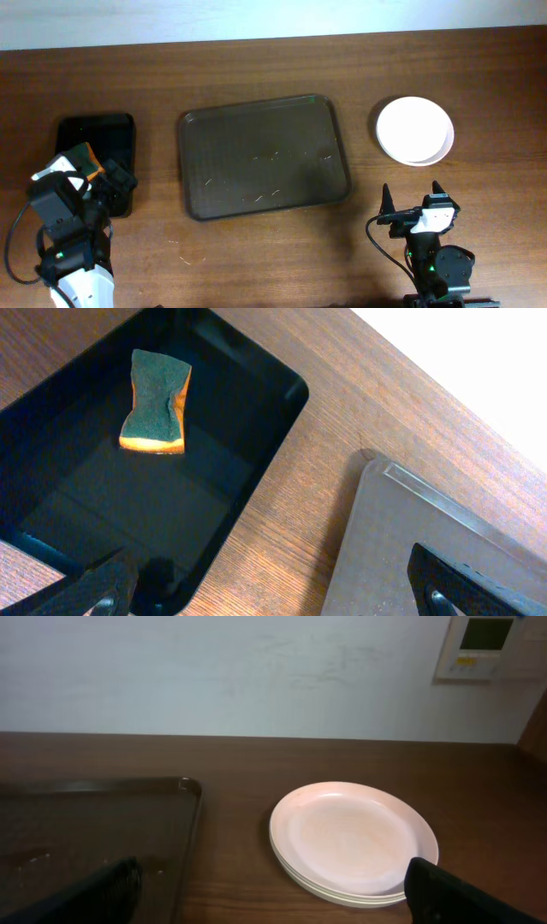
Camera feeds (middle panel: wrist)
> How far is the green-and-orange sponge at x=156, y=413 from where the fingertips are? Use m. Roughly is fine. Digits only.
0.20
